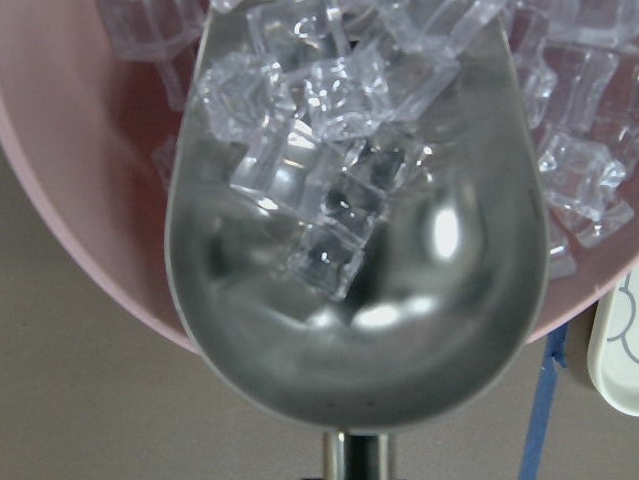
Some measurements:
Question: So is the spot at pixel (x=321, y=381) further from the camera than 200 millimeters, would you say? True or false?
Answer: false

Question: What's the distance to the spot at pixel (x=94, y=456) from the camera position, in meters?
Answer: About 0.246 meters from the camera.

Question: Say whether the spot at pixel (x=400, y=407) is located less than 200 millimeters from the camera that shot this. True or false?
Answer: true

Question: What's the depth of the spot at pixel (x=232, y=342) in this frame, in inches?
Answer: It's about 5.3 inches away.

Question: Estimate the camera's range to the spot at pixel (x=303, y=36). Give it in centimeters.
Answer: About 13.6 centimeters from the camera.

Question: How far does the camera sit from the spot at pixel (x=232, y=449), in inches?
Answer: The camera is 10.0 inches from the spot at pixel (x=232, y=449).

